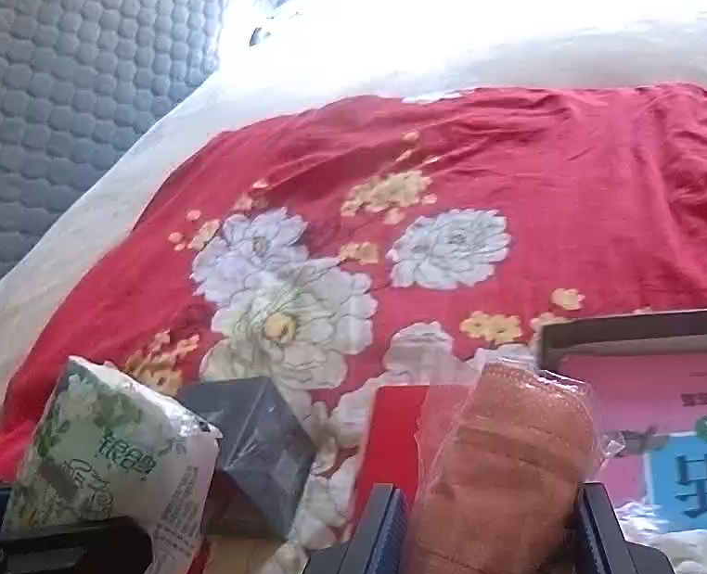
How much more distant than the spot at 57,556 is the spot at 550,89? No need to be exact.
=> 19 inches.
is the spot at 346,14 more distant from the lens than the spot at 527,308
Write 1 for yes and 0 for no.
=> 1
How far is it from the spot at 346,14 over to the spot at 527,308? No need to be exact.
=> 42 inches.
How far is the spot at 293,22 to the spot at 263,52? No need to be exact.
=> 7 inches.
the depth at the spot at 263,52? No need to be exact.
=> 46 inches.
